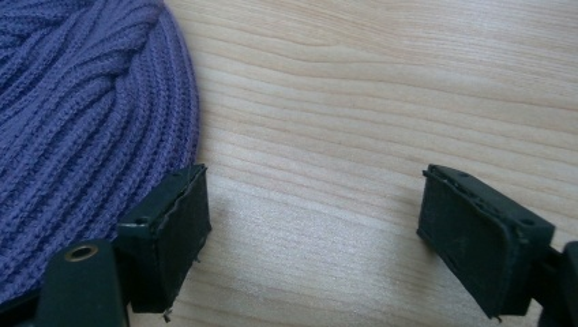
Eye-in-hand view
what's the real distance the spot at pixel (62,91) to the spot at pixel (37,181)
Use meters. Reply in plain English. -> About 0.039 m, straight-line.
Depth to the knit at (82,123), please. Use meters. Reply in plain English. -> Looks like 0.113 m.
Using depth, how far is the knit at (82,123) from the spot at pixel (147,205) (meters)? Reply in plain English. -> Straight line: 0.070 m.
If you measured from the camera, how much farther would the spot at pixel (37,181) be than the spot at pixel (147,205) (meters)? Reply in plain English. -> About 0.038 m.
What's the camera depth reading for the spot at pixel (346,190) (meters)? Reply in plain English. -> Roughly 0.110 m.
